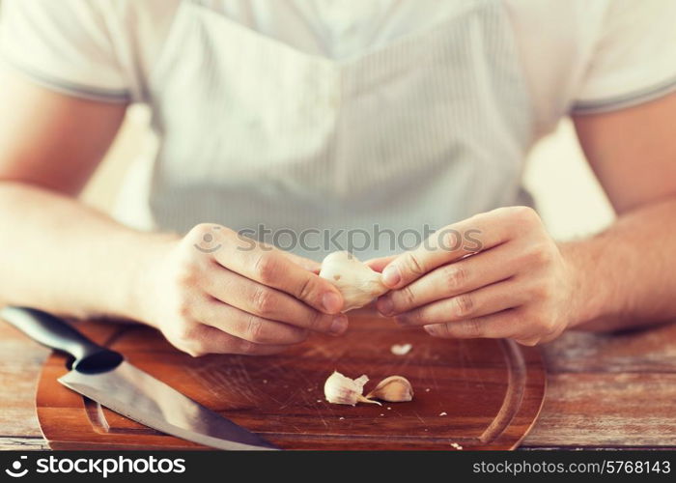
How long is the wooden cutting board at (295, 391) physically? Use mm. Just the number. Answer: 310
